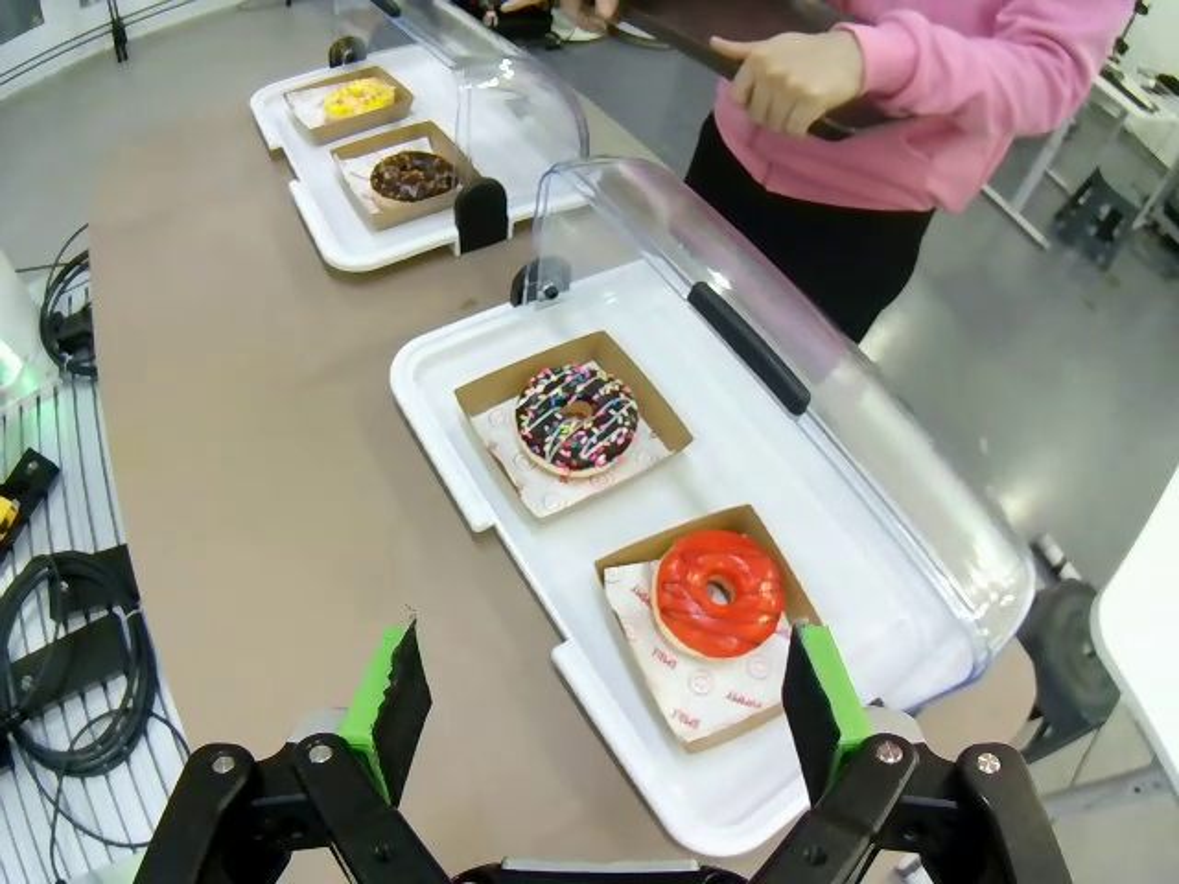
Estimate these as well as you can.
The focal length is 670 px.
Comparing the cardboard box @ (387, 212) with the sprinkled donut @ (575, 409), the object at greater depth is the cardboard box.
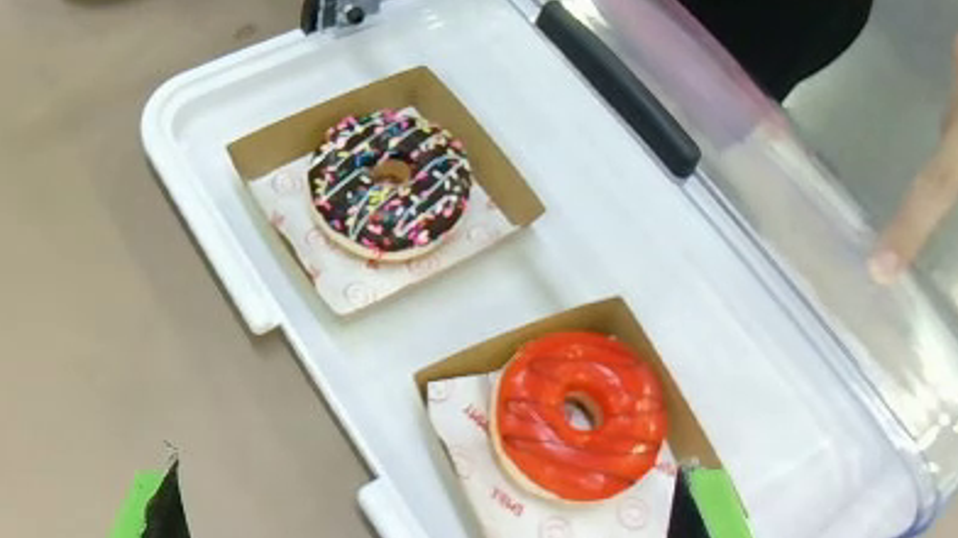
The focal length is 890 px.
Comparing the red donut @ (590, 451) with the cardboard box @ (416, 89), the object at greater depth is the cardboard box.
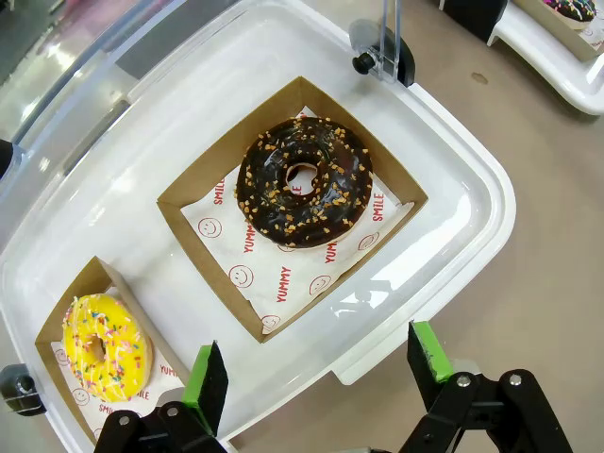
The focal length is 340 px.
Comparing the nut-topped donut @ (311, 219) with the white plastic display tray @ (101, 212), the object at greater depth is the white plastic display tray.
